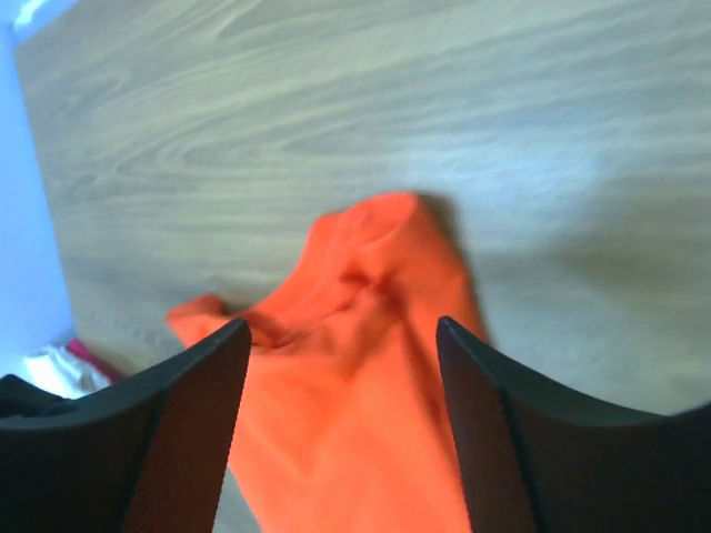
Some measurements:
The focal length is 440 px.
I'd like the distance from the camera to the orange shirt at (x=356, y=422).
Maybe 229 mm.
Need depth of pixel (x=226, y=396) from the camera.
I'd estimate 121 mm.
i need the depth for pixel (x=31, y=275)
It's roughly 583 mm from the lens.
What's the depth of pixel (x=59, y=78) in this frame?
Roughly 433 mm from the viewpoint.
